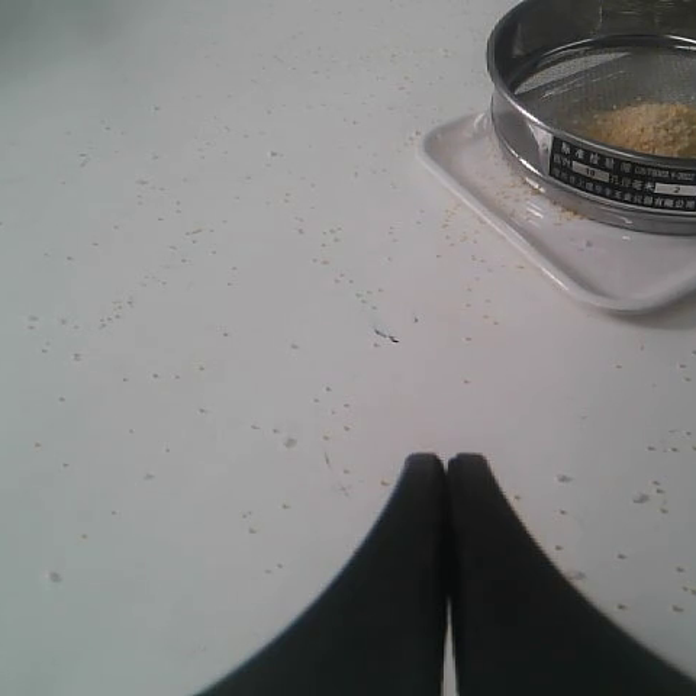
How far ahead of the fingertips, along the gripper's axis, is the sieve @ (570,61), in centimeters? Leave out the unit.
38.9
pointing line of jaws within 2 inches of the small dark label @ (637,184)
No
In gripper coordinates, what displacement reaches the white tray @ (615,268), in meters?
right by 0.086, down by 0.028 and forward by 0.230
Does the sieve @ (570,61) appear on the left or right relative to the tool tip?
right
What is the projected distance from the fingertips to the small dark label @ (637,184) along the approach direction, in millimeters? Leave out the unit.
236
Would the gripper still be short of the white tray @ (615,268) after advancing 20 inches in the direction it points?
No
